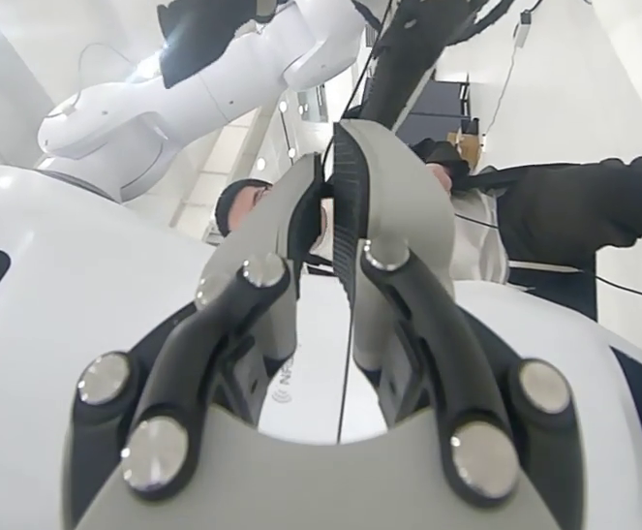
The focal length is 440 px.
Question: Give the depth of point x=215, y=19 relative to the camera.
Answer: 12.6 centimetres

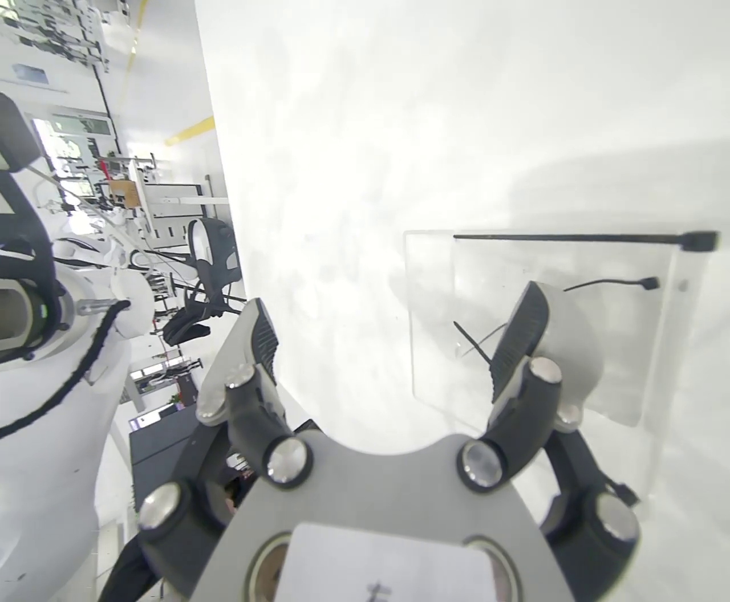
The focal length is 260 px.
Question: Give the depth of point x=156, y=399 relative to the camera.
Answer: 418.5 centimetres

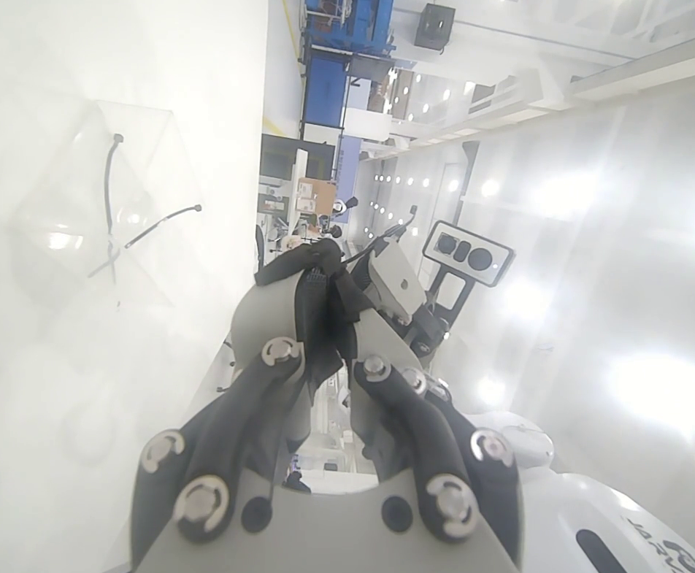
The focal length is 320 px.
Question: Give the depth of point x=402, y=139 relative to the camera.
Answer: 626.3 centimetres

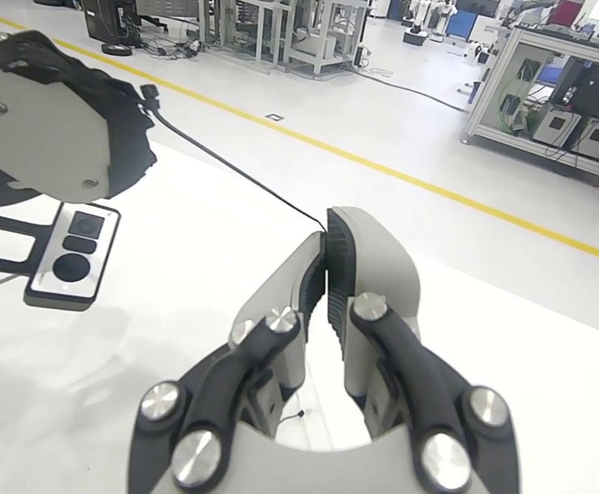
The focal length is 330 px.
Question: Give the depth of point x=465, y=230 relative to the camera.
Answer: 177.5 centimetres

